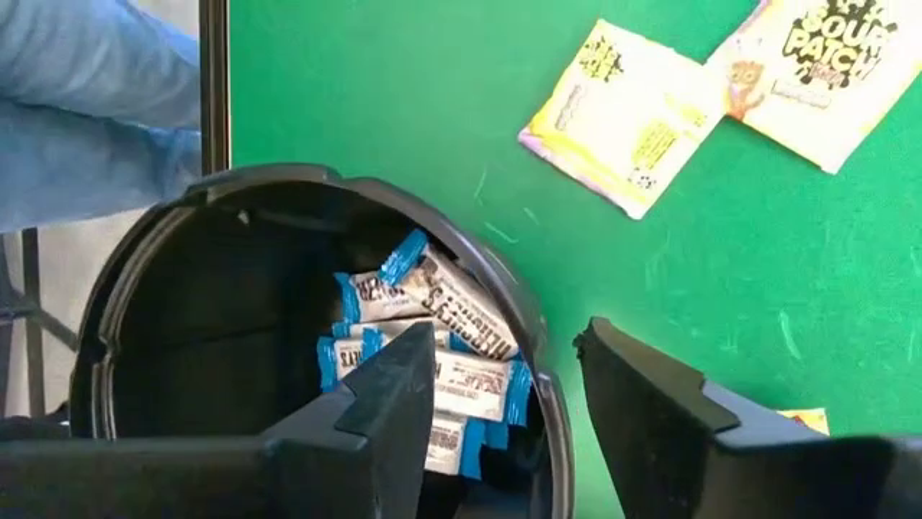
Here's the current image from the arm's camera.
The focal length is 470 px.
gripper lateral delta to the black bucket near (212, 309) = Left: 13.1 centimeters.
Vertical gripper aim correction toward the yellow candy packet near (625, 120) (wrist cam) = Up.
lateral gap from the jaws to the yellow candy packet near (625, 120) = Right: 6.9 centimeters.
forward fingertip travel left to the yellow candy packet near (625, 120) = 14.9 centimeters.
the black bucket forward distance from tips along the approach axis = 9.9 centimeters.
